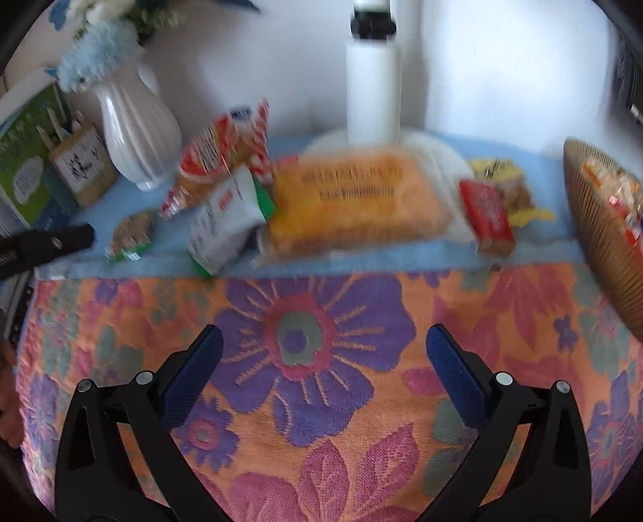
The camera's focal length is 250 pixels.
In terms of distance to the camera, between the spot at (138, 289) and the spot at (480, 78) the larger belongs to the spot at (480, 78).
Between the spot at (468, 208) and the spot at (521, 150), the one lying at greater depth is the spot at (521, 150).
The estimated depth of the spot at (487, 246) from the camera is 12 cm.
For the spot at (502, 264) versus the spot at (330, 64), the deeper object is the spot at (330, 64).
